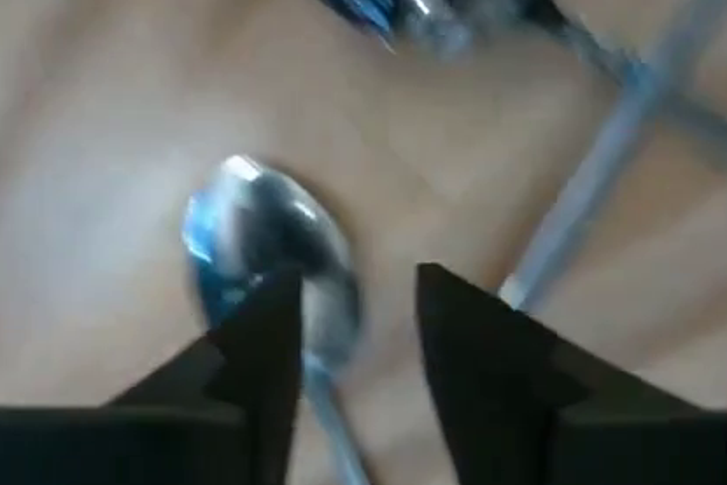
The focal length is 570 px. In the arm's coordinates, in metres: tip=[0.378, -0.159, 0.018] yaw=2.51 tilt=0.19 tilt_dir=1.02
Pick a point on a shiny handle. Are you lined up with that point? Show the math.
Shiny handle: pixel (317, 382)
Where the gripper would land: (350, 203)
Offset right in the image ≈ -0.008 m
Offset up in the image ≈ -0.068 m
Image right, in the arm's axes = (cos(yaw), sin(yaw)) = (cos(2.51), sin(2.51)) = (-0.807, 0.590)
Image up, in the arm's axes = (-sin(yaw), cos(yaw)) = (-0.590, -0.807)
Move = offset right · image right + offset up · image up = -0.008 · (-0.807, 0.590) + (-0.068) · (-0.590, -0.807) = (0.047, 0.050) m
Target = tip + move = (0.378, -0.159) + (0.047, 0.050) = (0.425, -0.109) m
Length of the move = √(0.047² + 0.050²) = 0.069 m
Lined up (within 0.02 m)? 0.069 ≥ 0.02, so no
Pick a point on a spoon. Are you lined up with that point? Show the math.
Spoon: pixel (260, 228)
Where the gripper would land: (350, 203)
Offset right in the image ≈ -0.021 m
Offset up in the image ≈ -0.003 m
Image right, in the arm's axes = (cos(yaw), sin(yaw)) = (cos(2.51), sin(2.51)) = (-0.807, 0.590)
Image up, in the arm's axes = (-sin(yaw), cos(yaw)) = (-0.590, -0.807)
Move = offset right · image right + offset up · image up = -0.021 · (-0.807, 0.590) + (-0.003) · (-0.590, -0.807) = (0.019, -0.010) m
Target = tip + move = (0.378, -0.159) + (0.019, -0.010) = (0.397, -0.169) m
Length of the move = √(0.019² + (-0.010)²) = 0.021 m
Lined up (within 0.02 m)? 0.021 ≥ 0.02, so no
